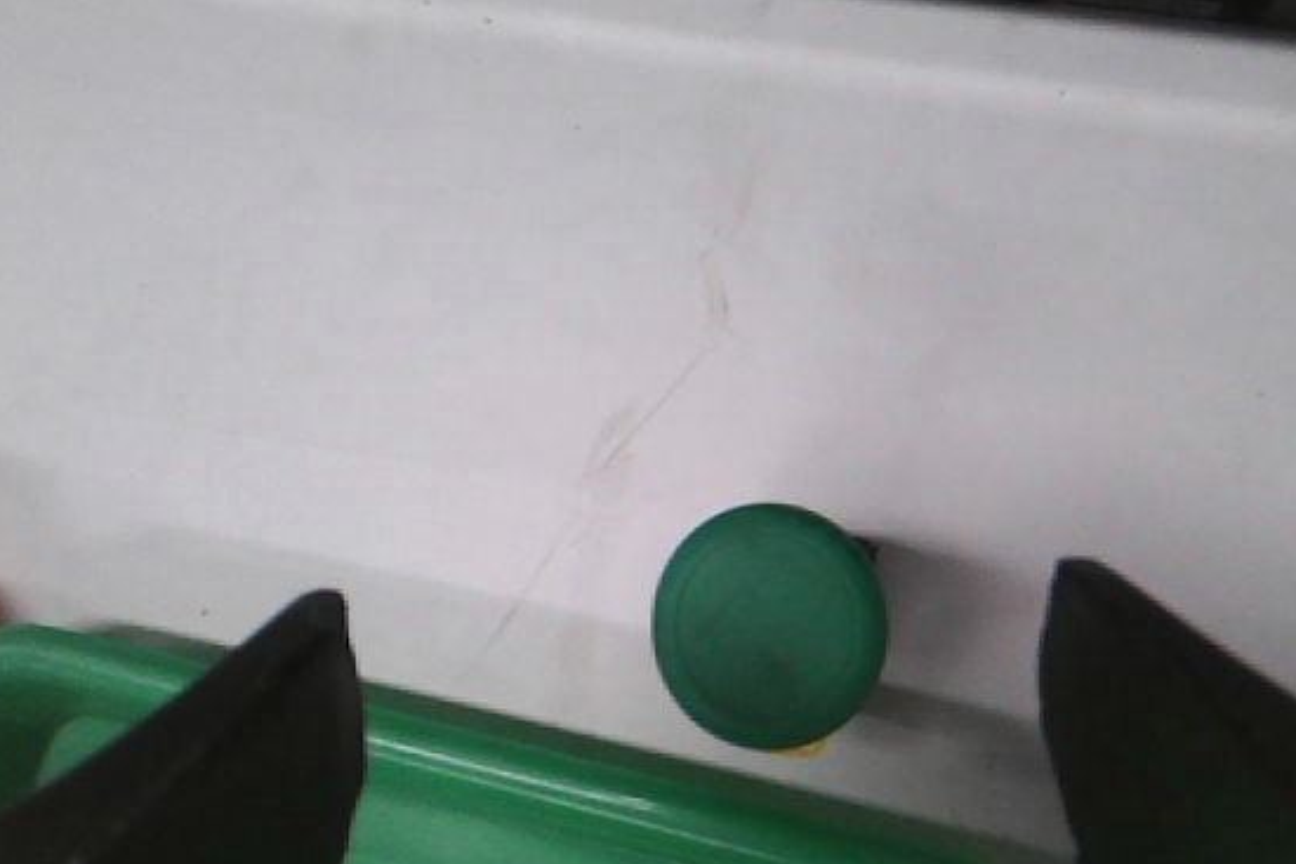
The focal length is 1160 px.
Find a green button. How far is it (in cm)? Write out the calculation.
Pixel: (771, 622)
Edges: (770, 504), (770, 747)
Size in pixels = 747 - 504 = 243 px
Real size: about 3.8 cm
Distance = focal length * real size / size in pixels = 1160 * 3.8 / 243 = 18.1 cm
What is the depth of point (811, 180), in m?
0.28
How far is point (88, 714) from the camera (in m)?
0.27
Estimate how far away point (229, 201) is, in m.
0.31
